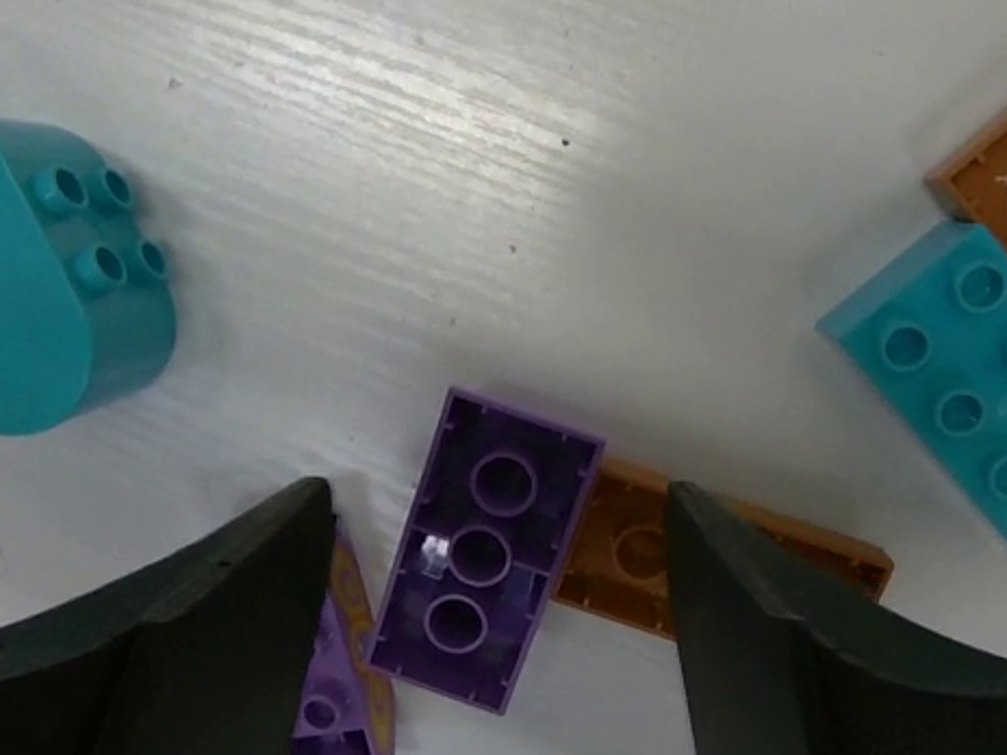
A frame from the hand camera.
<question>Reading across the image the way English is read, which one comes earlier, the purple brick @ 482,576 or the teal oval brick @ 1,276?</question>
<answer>the teal oval brick</answer>
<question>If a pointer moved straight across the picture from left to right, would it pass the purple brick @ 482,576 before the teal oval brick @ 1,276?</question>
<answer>no</answer>
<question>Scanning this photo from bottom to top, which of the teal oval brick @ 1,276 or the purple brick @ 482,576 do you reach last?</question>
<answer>the teal oval brick</answer>
